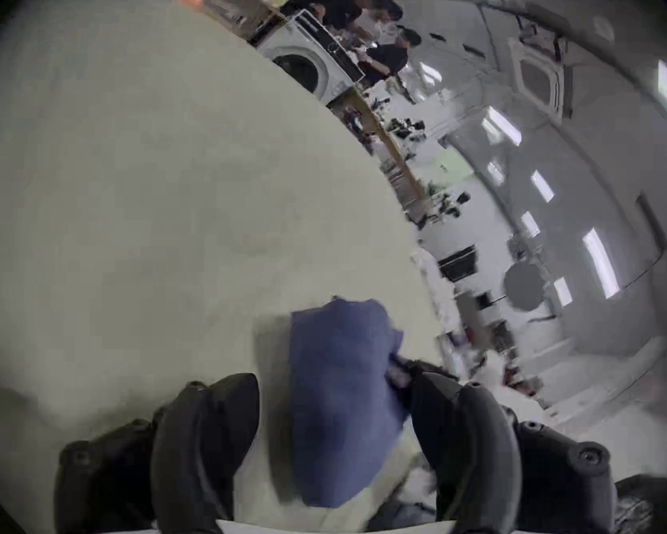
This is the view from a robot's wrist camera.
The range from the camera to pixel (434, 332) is 23.6 inches.
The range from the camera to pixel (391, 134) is 157.9 inches.
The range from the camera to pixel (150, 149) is 4.6 inches.
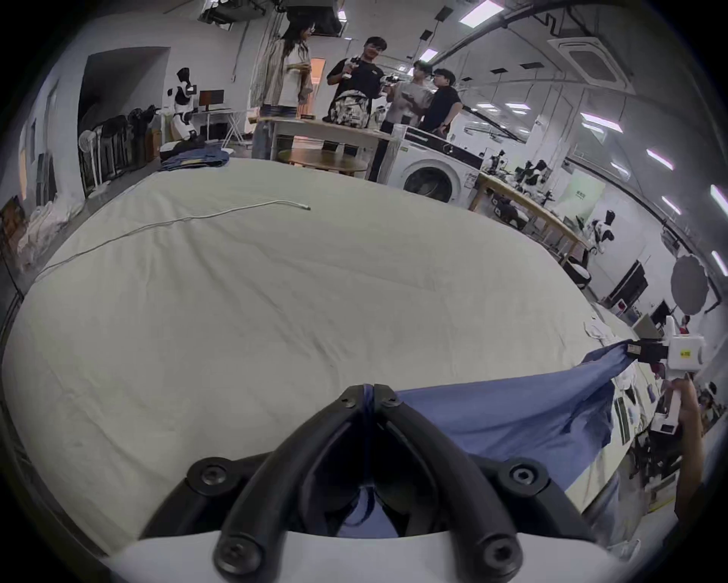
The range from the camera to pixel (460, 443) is 5.4 inches.
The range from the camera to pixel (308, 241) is 15.3 inches.
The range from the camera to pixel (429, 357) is 11.3 inches.
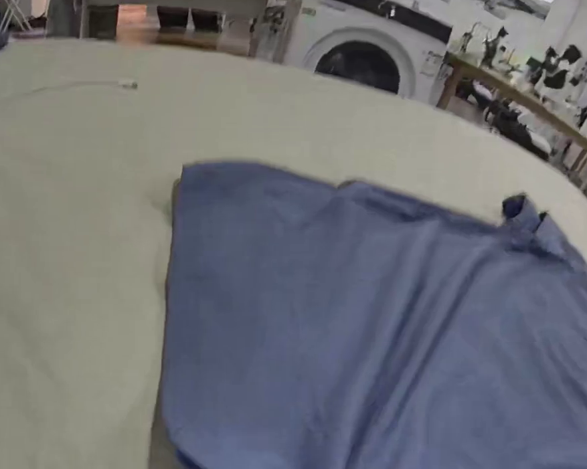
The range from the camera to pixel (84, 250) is 10.0 inches.
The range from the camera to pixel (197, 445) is 6.7 inches.
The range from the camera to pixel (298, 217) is 14.2 inches.
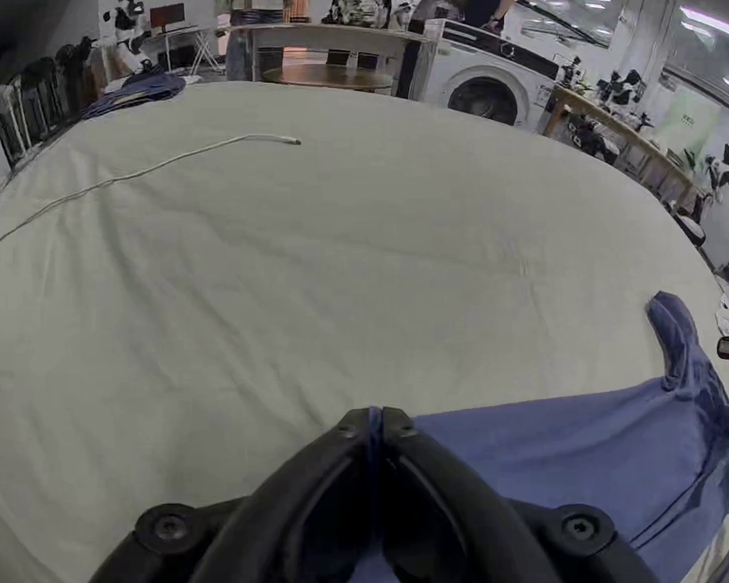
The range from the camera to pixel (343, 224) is 10.9 inches.
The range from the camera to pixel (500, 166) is 17.4 inches.
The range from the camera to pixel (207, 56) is 113.5 inches.
